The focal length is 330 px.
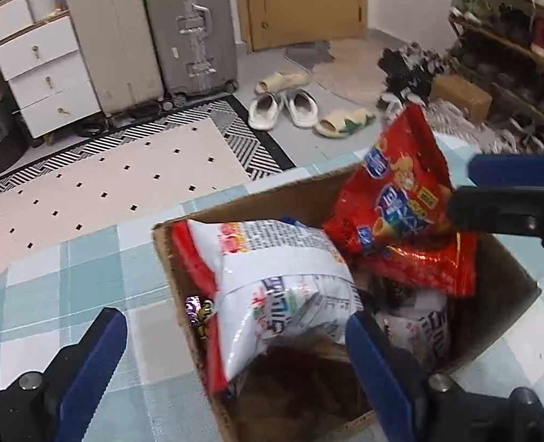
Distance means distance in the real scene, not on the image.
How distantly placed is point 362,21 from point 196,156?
2.215 metres

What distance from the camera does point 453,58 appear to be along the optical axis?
1.600 meters

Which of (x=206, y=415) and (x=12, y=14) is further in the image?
(x=12, y=14)

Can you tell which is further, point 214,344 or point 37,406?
point 214,344

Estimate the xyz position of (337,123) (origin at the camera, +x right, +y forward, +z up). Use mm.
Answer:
(306, 1460, 441)

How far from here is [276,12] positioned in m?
2.160

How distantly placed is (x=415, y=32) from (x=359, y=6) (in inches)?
22.67

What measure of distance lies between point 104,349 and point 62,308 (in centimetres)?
29.1

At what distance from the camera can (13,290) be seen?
0.321 m

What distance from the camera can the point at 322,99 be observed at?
1719mm

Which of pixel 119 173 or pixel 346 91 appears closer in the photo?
pixel 119 173

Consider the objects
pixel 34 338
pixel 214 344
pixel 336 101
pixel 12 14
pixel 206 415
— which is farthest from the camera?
pixel 336 101

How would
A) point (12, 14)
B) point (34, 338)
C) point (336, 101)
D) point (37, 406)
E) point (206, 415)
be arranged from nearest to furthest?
point (37, 406), point (206, 415), point (34, 338), point (12, 14), point (336, 101)

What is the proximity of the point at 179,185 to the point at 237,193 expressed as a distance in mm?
891

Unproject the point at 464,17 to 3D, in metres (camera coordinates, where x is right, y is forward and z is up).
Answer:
(1.056, 1.308, 1.068)

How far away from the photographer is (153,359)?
0.277 meters

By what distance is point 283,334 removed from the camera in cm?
14.6

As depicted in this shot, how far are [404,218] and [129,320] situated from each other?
0.271 m

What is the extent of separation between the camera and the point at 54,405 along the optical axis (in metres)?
0.059

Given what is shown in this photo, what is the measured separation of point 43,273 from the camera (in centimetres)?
34.1

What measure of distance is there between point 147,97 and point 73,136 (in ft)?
1.622

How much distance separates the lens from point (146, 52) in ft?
4.547

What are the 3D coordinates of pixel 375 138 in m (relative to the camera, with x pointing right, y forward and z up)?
(0.478, 1.442, 0.374)
